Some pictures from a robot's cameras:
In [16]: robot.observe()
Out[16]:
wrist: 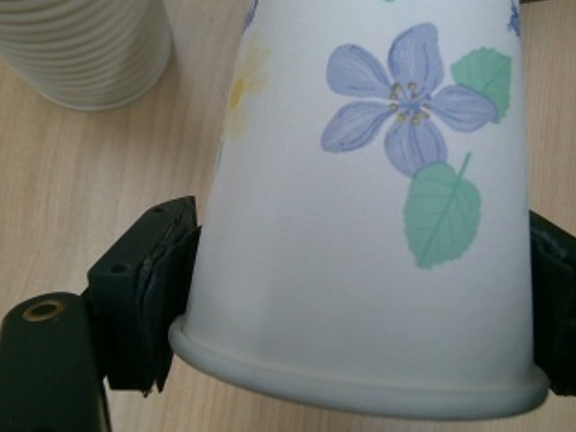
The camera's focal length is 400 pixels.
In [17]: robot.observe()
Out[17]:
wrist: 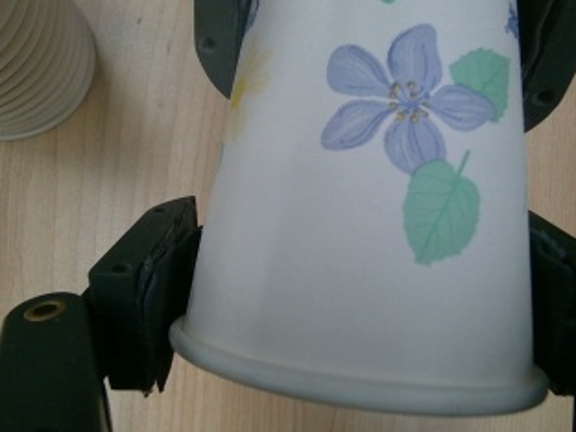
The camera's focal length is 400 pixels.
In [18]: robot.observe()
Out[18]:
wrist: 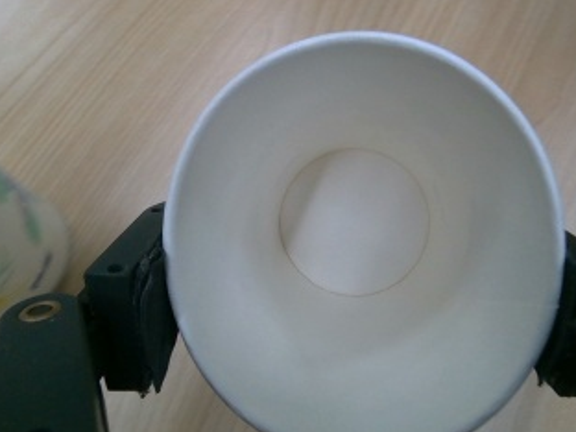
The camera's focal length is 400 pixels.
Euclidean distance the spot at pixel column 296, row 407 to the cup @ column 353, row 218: 6.4 cm
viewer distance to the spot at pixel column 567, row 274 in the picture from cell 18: 7.2 cm
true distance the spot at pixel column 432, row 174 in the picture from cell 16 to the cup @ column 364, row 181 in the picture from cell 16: 0.9 cm
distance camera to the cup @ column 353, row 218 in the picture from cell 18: 12.7 cm
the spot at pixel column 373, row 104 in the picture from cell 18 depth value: 9.2 cm
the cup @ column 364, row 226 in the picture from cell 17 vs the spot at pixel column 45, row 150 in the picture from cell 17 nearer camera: the cup @ column 364, row 226 in the picture from cell 17
